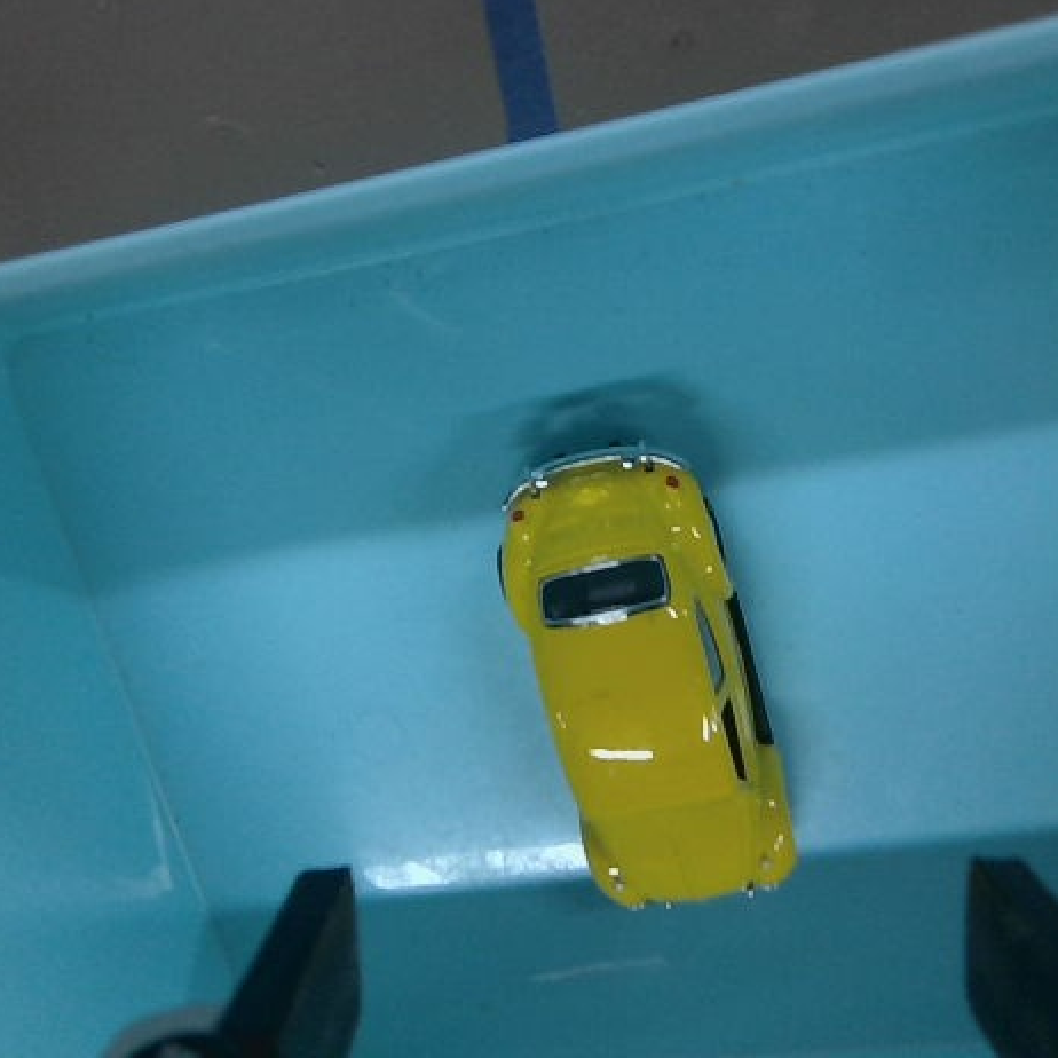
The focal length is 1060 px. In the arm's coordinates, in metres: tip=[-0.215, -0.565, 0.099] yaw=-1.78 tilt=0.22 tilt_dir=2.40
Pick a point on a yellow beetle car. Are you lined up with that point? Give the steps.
Yellow beetle car: at (610, 559)
Spot straight below the gripper: (668, 734)
Offset right in the image: about -0.011 m
Offset up in the image: about 0.034 m
Image right, in the arm's axes = (cos(yaw), sin(yaw)) = (cos(-1.78), sin(-1.78)) = (-0.208, -0.978)
Image up, in the arm's axes = (-sin(yaw), cos(yaw)) = (0.978, -0.208)
Move = offset right * image right + offset up * image up = -0.011 * (-0.208, -0.978) + 0.034 * (0.978, -0.208) = (0.036, 0.004) m
Goal = tip + move = (-0.215, -0.565) + (0.036, 0.004) = (-0.179, -0.561) m
Length of the move = sqrt(0.036^2 + 0.004^2) = 0.036 m
Lined up (within 0.02 m)? 0.036 >= 0.02, so no
